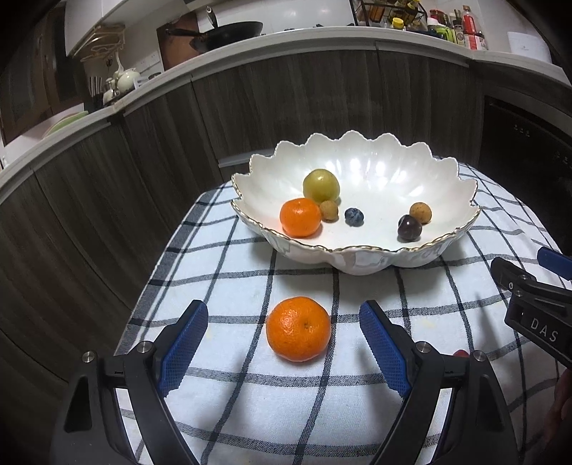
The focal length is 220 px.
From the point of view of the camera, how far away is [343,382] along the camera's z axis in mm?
127

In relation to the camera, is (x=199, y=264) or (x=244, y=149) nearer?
(x=199, y=264)

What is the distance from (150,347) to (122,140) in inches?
37.54

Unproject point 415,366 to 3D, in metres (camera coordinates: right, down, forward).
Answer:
(0.049, 0.045, 0.061)

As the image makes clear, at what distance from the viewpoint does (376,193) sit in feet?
0.94

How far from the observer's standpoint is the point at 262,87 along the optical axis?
1.782ft

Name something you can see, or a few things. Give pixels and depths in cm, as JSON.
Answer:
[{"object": "green plum", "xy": [320, 186], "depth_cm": 25.3}, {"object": "blueberry", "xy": [353, 216], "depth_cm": 23.2}, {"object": "white scalloped bowl", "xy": [447, 186], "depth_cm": 21.0}, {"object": "orange mandarin", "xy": [300, 218], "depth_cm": 22.2}, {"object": "dark plum", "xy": [409, 228], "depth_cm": 19.4}]

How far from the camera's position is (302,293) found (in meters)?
0.19

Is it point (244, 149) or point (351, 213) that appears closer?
point (351, 213)

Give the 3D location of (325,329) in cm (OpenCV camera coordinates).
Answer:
(2.8, 5.8, 13.7)

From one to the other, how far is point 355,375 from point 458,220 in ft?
0.56

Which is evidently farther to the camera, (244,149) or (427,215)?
(244,149)

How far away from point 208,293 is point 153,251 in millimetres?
839

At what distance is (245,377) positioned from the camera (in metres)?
0.14

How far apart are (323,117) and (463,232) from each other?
59.3 centimetres

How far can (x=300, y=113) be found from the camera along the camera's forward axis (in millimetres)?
594

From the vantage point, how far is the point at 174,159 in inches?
28.79

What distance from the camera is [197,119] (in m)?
0.62
